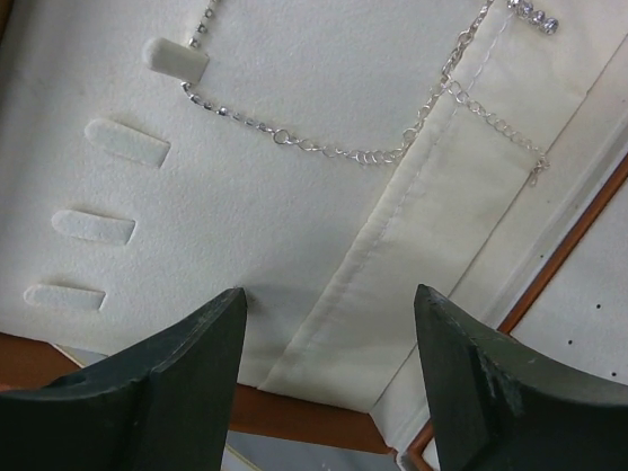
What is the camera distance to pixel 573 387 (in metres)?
0.07

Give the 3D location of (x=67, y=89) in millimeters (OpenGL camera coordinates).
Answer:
(-60, 36, -109)

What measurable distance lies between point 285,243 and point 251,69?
0.06 metres

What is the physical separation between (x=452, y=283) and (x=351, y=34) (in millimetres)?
101

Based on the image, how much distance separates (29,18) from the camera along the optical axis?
3.94 inches

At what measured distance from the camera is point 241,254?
0.475 ft

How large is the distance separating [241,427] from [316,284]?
0.186 feet

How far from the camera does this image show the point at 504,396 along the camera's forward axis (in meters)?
0.07

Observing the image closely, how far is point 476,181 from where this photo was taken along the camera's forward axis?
0.15 m

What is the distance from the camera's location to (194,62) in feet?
0.38

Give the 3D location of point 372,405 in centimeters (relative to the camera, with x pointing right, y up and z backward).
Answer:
(2.6, -7.5, -19.3)

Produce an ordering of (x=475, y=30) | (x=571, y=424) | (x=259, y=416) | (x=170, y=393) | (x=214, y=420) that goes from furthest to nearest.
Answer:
(x=259, y=416), (x=475, y=30), (x=214, y=420), (x=170, y=393), (x=571, y=424)

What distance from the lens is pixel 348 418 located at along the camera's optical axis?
7.27 inches

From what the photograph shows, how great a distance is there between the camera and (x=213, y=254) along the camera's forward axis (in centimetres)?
14.2

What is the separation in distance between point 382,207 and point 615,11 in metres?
0.10

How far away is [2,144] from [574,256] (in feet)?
0.56

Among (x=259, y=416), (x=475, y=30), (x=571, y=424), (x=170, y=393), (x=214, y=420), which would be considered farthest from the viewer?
(x=259, y=416)

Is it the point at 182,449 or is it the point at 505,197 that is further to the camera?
the point at 505,197

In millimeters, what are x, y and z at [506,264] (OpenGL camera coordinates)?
(72, -11, -161)

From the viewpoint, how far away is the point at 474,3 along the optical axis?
5.08 inches

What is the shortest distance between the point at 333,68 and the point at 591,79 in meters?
0.10

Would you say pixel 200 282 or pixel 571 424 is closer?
pixel 571 424

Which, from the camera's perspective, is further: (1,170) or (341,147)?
(341,147)
